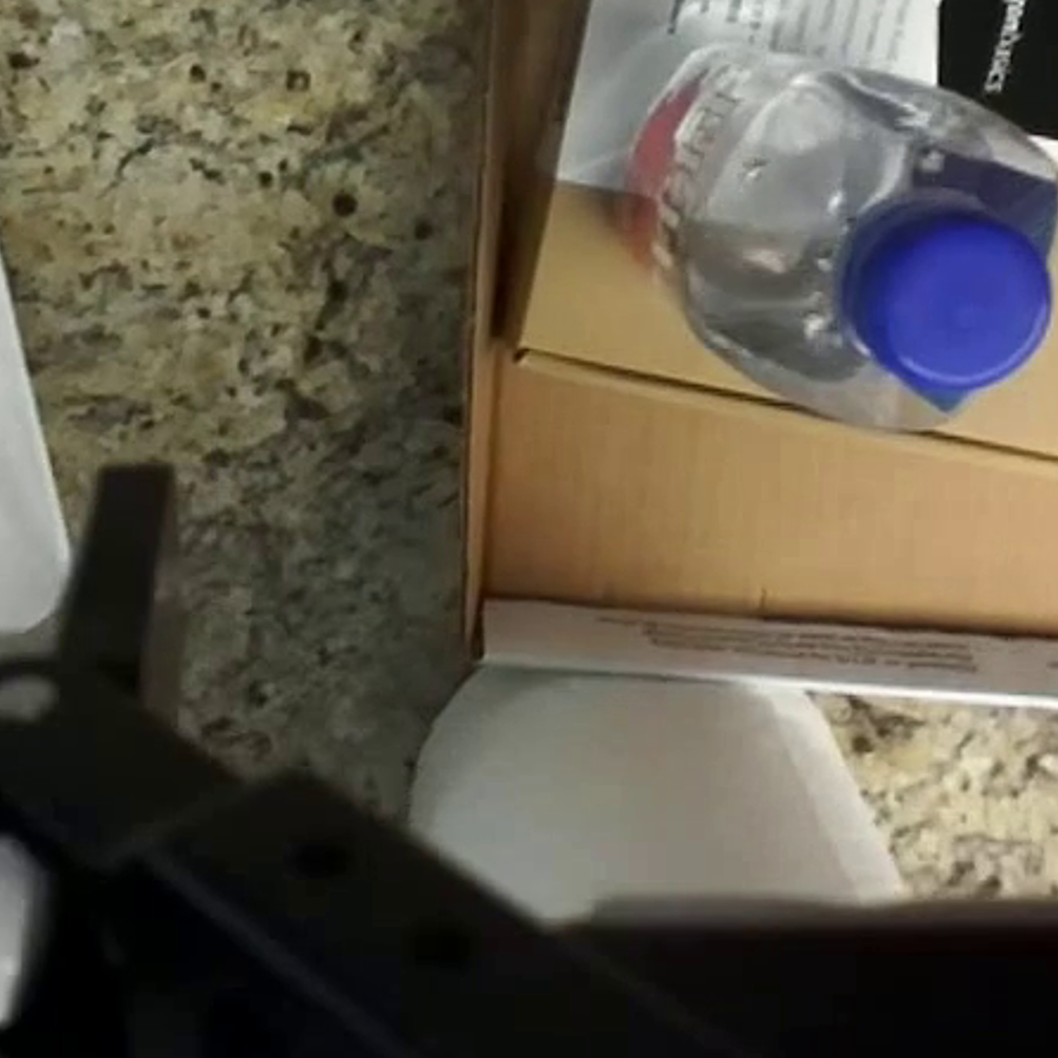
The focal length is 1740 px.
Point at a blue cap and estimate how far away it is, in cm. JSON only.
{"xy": [942, 269], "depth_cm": 27.8}
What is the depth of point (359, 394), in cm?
50.0
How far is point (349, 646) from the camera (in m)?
0.518
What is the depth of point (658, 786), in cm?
41.5
